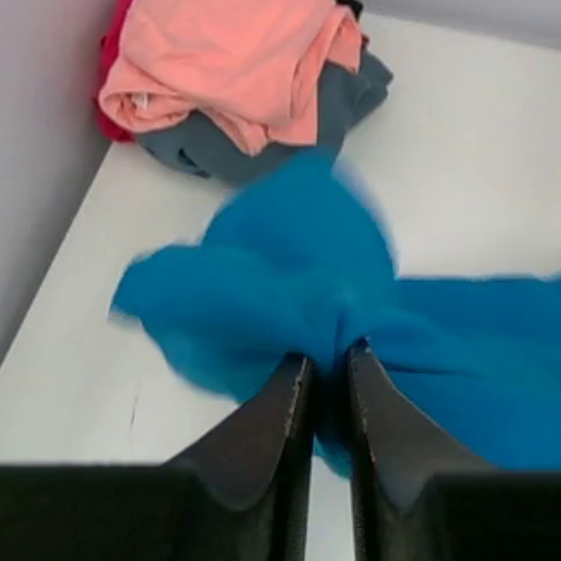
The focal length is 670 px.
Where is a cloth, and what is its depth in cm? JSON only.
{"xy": [224, 40], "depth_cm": 56.7}
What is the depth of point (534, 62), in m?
0.717
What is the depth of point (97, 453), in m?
0.543
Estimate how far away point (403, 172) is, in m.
0.658
